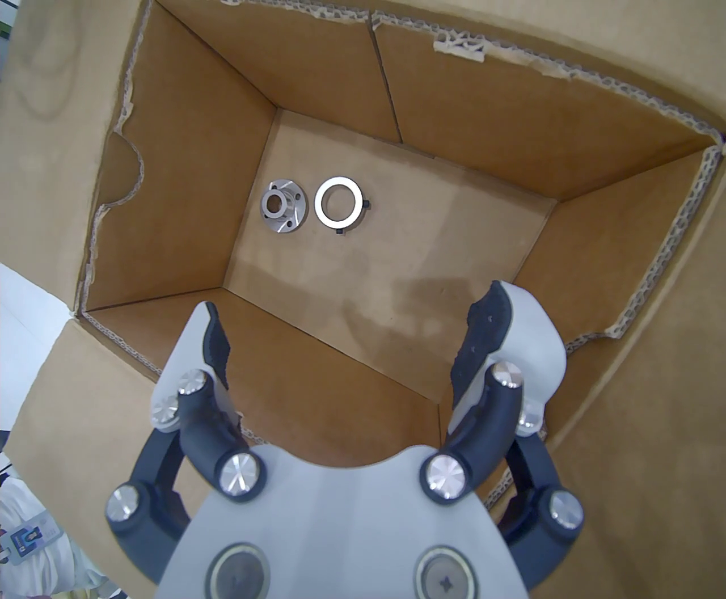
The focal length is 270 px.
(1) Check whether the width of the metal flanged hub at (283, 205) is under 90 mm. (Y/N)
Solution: Y.
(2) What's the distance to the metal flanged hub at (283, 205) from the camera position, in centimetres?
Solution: It's 27.5 cm away.
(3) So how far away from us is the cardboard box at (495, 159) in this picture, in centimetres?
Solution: The cardboard box at (495, 159) sits about 19.8 cm away.
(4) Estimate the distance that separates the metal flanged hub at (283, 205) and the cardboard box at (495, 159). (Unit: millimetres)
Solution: Somewhere around 195 mm.
